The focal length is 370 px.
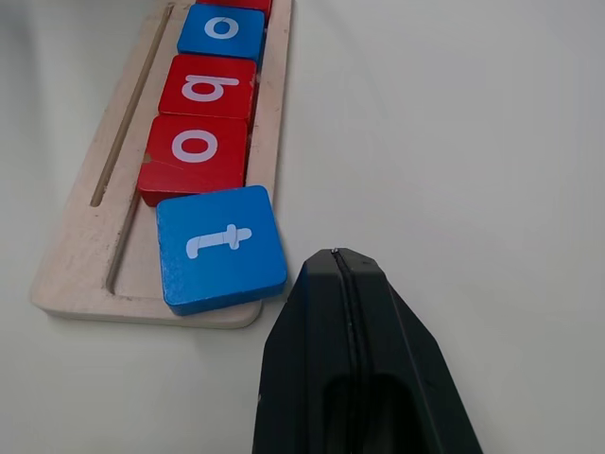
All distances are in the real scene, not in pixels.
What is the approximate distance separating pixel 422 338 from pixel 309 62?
0.481 feet

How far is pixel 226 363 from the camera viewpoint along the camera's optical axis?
10.5cm

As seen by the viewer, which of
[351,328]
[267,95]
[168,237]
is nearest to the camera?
[351,328]

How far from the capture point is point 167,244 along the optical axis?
103mm

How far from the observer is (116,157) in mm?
133

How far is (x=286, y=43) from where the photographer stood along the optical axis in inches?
6.78

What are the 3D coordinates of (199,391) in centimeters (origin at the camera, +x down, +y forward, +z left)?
(4.6, 10.3, 2.7)

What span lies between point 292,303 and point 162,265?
0.042 metres

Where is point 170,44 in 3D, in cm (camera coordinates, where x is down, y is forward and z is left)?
(-8.1, 16.6, 5.7)

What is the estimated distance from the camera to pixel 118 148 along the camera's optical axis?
13.4 cm

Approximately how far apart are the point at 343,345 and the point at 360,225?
0.259 ft

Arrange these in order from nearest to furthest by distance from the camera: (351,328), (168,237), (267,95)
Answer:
(351,328)
(168,237)
(267,95)

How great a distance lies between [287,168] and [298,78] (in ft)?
0.171

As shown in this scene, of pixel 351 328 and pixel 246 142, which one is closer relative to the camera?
pixel 351 328

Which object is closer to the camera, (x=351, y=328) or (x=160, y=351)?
(x=351, y=328)

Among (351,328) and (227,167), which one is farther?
(227,167)

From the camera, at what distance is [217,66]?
5.87 inches

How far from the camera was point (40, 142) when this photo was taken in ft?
0.461

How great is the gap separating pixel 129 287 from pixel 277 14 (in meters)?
0.146

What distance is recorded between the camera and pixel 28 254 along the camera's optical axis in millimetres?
117

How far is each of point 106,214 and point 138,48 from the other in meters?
0.087

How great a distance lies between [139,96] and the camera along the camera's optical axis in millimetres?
148

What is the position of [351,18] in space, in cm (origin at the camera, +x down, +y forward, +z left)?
(-11.0, 19.6, -2.8)
